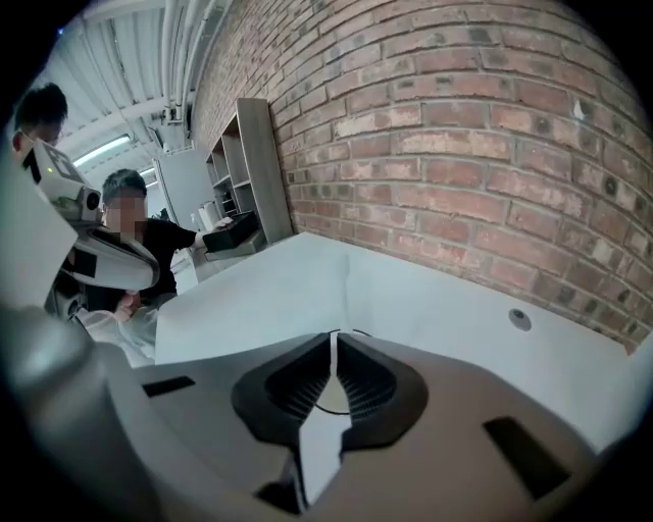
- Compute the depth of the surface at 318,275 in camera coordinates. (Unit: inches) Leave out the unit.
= 15.1
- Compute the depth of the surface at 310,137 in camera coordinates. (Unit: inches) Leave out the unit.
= 15.9
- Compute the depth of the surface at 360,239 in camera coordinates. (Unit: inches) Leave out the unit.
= 18.3
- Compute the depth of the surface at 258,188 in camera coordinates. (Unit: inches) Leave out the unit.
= 20.9
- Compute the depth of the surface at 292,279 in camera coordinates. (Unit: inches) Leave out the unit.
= 15.1
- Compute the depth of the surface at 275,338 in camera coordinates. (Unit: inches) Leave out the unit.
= 9.8
